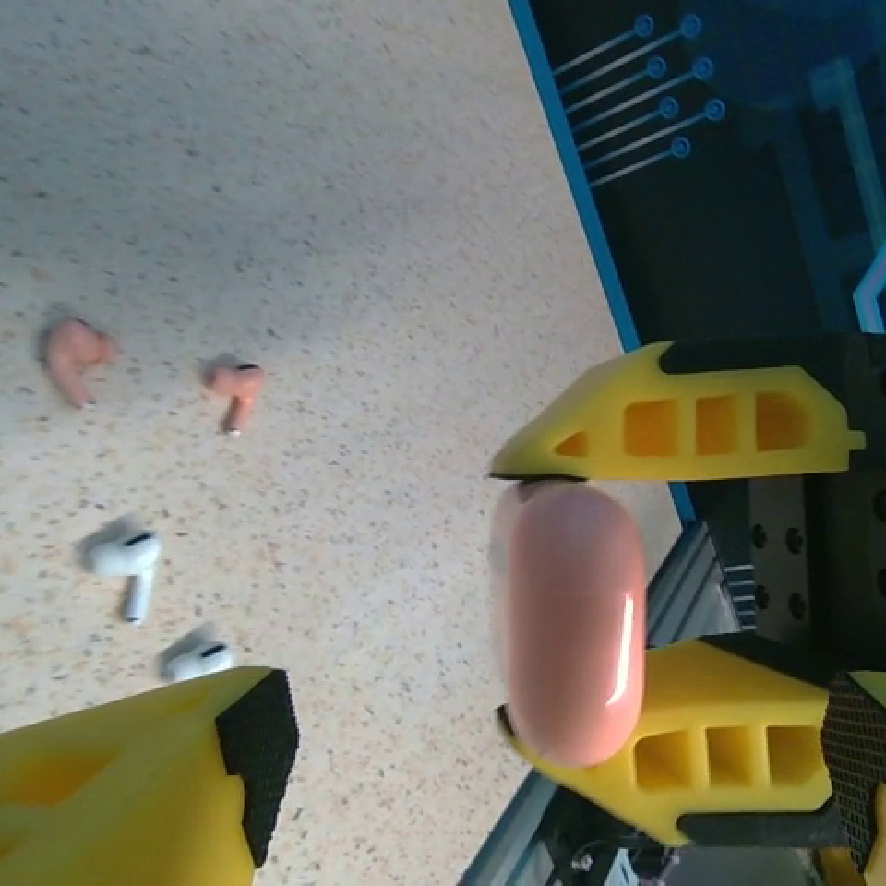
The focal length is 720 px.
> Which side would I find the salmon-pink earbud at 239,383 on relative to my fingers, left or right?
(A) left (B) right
(A)
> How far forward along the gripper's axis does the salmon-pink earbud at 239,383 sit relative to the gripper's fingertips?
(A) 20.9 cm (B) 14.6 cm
(A)
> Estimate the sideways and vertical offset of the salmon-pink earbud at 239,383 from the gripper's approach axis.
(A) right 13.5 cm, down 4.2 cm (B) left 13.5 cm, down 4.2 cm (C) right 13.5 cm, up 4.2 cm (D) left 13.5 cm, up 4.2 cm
(B)
